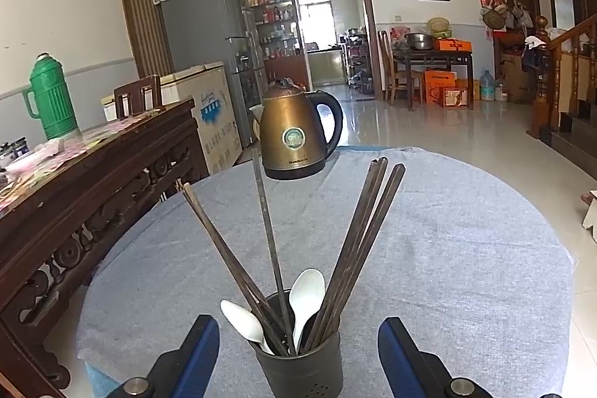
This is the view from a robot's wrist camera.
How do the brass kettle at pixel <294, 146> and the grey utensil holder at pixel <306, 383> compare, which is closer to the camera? the grey utensil holder
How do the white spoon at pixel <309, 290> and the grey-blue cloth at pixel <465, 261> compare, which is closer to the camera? the white spoon
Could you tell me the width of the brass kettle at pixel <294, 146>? 21.1 cm
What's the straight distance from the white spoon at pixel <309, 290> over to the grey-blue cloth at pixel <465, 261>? 28.1 cm
